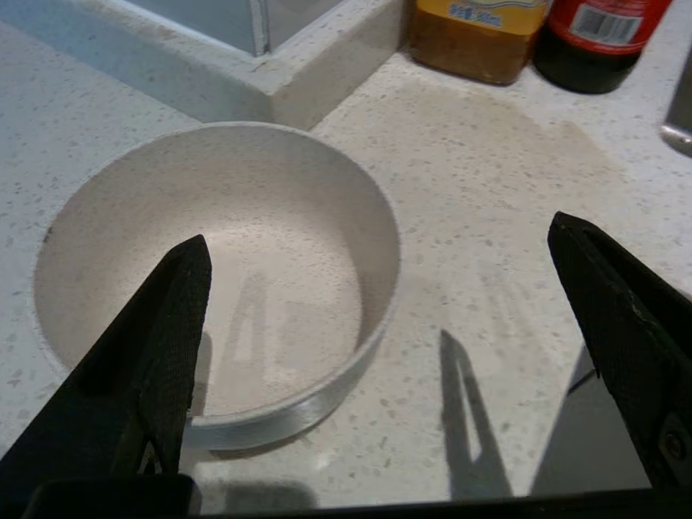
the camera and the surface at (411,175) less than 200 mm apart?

No

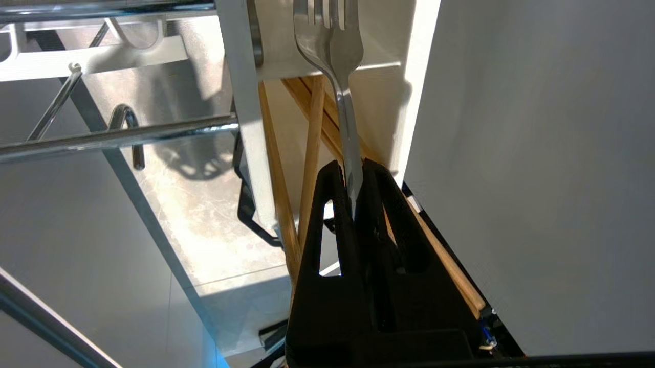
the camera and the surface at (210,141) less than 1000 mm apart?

Yes

